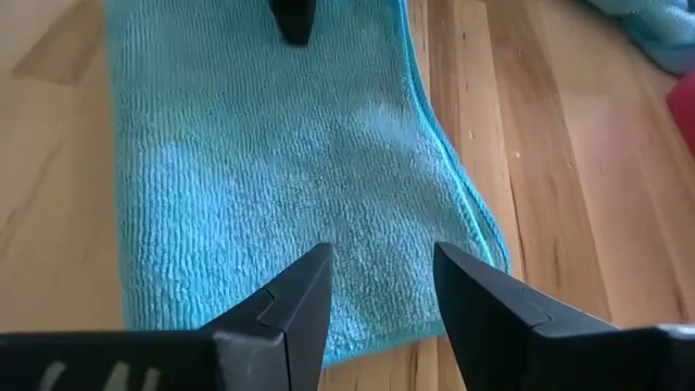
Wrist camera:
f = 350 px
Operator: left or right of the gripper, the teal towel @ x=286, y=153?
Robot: Relative to the end effector, the teal towel @ x=286, y=153 falls on the left.
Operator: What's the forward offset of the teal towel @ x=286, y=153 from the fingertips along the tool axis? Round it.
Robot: The along-axis distance from the fingertips to the teal towel @ x=286, y=153 works out to 0.07 m.
